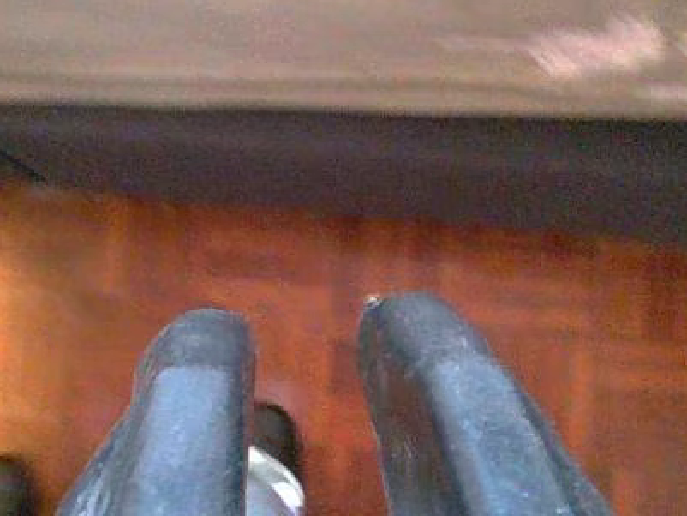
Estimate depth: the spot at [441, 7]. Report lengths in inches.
13.8 in.
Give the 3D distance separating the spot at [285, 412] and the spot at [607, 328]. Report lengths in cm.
33.3 cm.
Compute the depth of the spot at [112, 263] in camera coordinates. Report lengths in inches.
27.0 in.
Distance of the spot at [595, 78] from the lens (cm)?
39.3 cm.
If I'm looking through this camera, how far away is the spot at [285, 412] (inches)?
26.7 in.
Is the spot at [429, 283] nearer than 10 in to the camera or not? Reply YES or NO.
NO.
